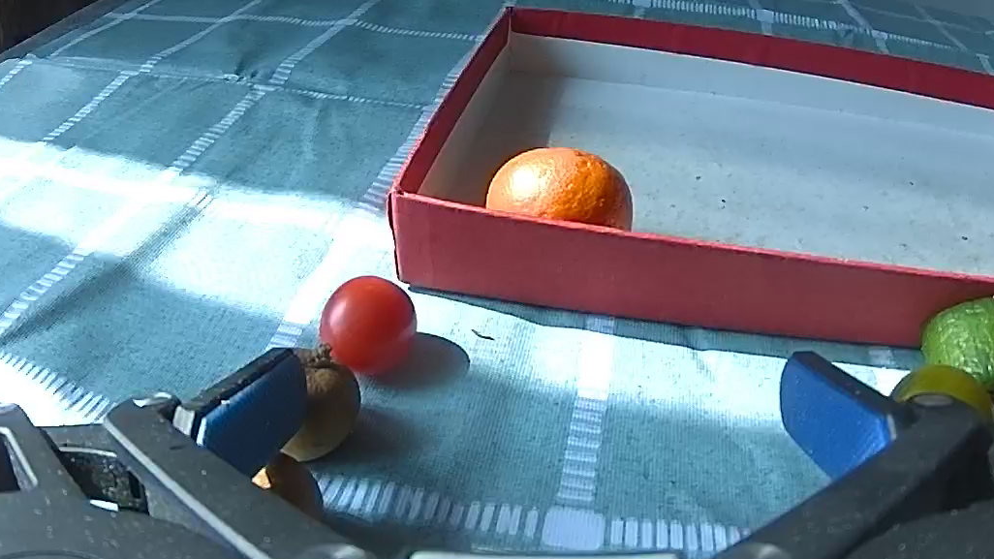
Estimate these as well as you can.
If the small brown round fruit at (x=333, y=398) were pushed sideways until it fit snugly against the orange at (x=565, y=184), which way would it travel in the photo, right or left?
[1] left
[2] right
2
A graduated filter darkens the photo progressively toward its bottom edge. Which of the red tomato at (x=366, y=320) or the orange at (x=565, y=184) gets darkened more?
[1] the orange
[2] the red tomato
2
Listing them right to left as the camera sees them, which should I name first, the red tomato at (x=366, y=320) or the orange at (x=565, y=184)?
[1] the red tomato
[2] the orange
2
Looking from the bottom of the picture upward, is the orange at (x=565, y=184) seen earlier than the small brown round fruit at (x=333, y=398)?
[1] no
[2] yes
1
